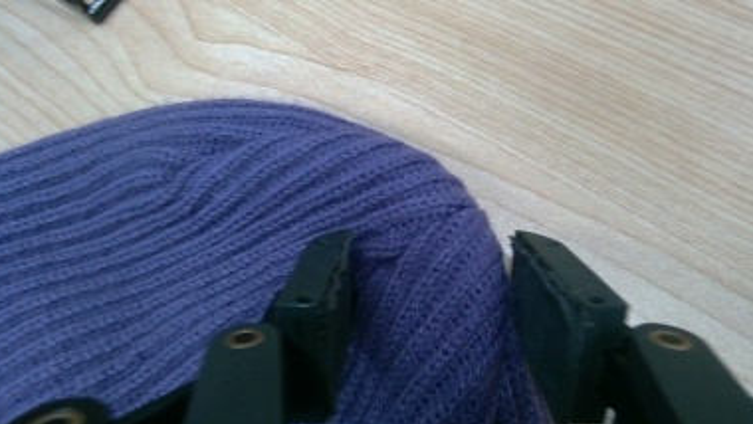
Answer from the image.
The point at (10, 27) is 0 millimeters above the table.
